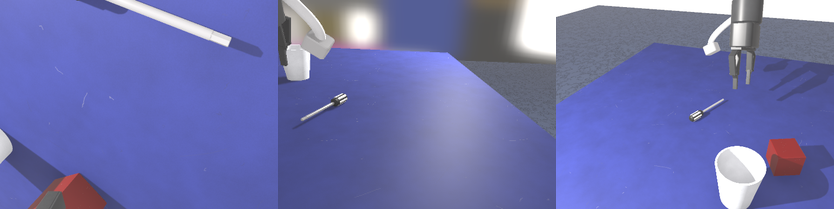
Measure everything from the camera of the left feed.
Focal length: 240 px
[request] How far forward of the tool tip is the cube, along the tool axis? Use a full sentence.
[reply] The fingertips would draw level with the cube after a forward move of 103 millimeters.
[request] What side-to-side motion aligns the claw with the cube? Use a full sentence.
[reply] The left/right gap between the gripper fingers and the cube measures 100 millimeters to the left.
